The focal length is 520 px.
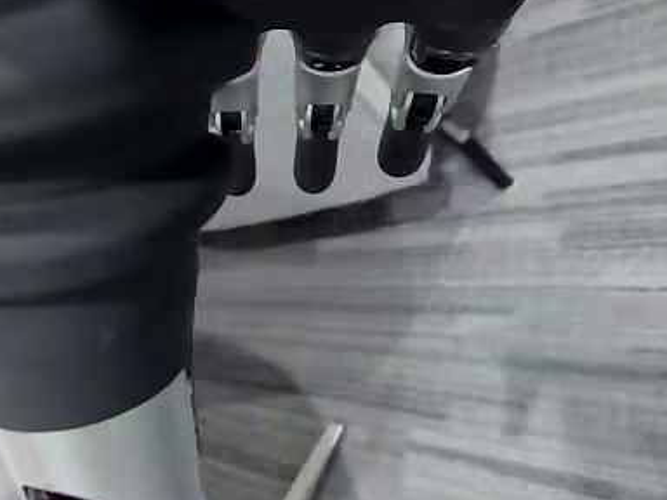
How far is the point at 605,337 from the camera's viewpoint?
23.12 inches

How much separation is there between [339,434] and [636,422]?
1.060ft

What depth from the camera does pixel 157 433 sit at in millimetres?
66

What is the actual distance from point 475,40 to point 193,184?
6.1 cm

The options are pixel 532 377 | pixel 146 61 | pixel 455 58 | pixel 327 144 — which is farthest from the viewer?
pixel 532 377

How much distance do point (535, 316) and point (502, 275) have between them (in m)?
0.061

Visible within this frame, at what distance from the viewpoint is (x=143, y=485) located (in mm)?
68

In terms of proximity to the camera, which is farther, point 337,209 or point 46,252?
point 337,209

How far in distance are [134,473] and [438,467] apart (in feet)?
2.029

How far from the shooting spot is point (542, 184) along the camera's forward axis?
667mm

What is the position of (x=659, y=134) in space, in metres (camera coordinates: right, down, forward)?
(0.331, -0.118, 0.623)

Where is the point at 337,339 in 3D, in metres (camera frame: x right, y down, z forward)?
(0.005, 0.126, 0.744)

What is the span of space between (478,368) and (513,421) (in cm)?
6.6

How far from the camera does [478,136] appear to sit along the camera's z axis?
73.0 cm

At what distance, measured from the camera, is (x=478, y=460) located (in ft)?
1.986

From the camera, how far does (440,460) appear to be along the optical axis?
2.052 ft

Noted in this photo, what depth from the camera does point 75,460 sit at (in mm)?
61

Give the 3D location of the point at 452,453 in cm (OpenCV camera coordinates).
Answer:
(13.5, 23.5, 62.1)

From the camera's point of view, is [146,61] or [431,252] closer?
[146,61]

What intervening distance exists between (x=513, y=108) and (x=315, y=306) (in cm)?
36.0

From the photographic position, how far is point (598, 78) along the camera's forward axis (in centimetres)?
67.3

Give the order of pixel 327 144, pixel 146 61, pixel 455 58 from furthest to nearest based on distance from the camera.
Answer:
pixel 327 144, pixel 455 58, pixel 146 61
